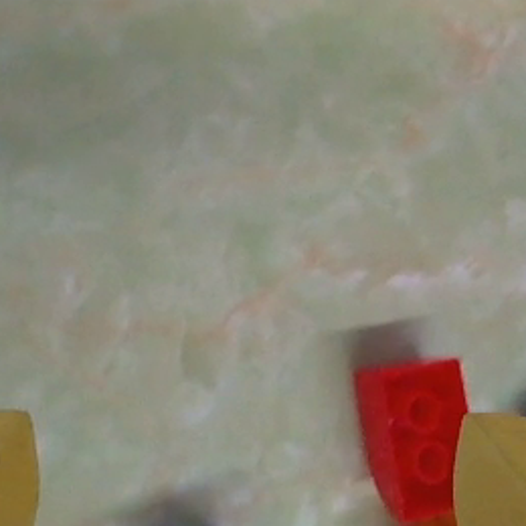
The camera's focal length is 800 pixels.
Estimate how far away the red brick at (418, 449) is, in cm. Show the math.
Real size ~ 5.0 cm
Opposite edges: (405, 362), (429, 520)
Size in pixels = sqrt((429 - 405)**2 + (520 - 362)**2) = 160 px
Distance = focal length * real size / size in pixels = 800 * 5.0 / 160 = 25.0 cm
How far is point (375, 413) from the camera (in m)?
0.266
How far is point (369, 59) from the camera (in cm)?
31.5
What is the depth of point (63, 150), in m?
0.272
